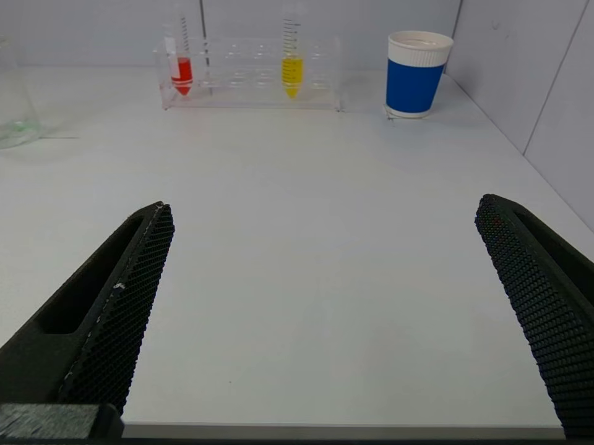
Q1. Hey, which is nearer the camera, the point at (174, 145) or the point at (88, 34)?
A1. point at (174, 145)

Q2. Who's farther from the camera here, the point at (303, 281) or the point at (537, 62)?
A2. point at (537, 62)

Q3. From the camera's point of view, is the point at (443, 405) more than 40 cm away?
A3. no

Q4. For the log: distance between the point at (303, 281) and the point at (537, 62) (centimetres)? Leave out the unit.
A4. 35.8

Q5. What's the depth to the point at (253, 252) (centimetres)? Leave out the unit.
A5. 31.9

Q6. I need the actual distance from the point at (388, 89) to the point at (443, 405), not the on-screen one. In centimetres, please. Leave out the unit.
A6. 40.7

